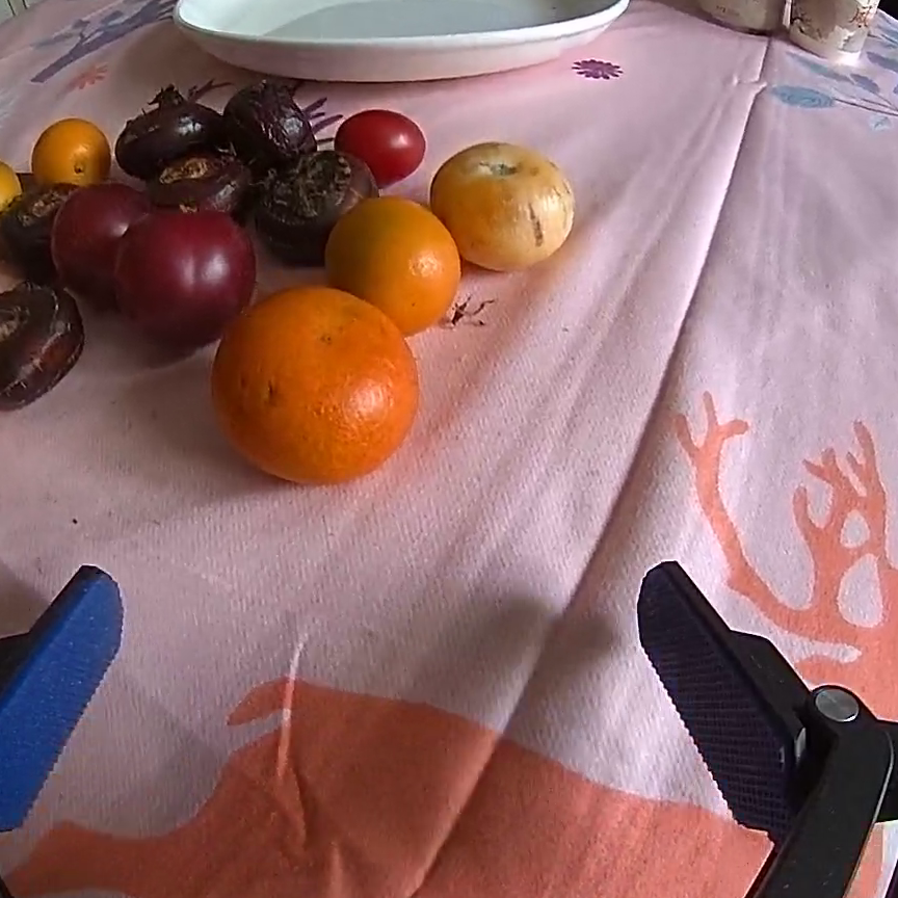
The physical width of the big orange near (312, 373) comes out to 45 millimetres.
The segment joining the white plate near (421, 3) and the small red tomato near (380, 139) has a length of 210 millimetres.
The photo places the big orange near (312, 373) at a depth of 128 millimetres.
